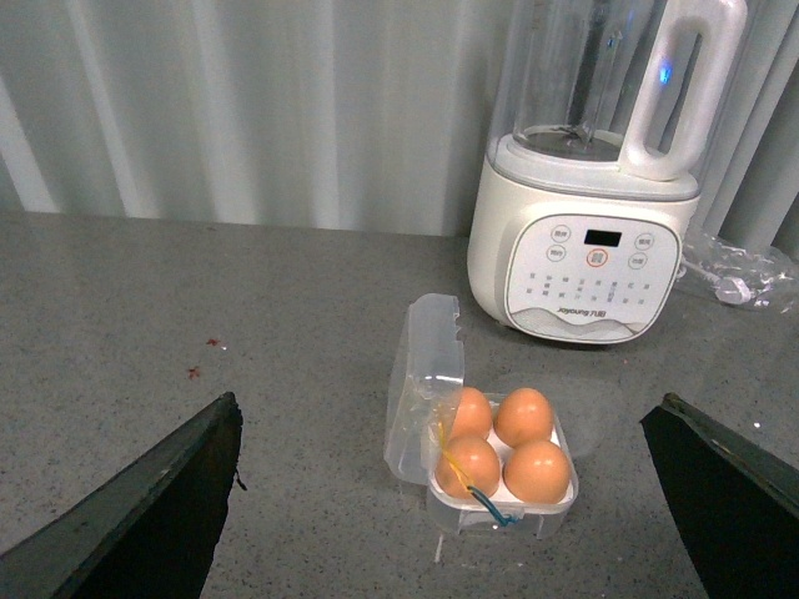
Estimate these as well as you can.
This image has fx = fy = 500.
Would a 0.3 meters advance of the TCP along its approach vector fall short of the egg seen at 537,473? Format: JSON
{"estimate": false}
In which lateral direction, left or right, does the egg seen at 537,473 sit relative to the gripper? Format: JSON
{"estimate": "right"}
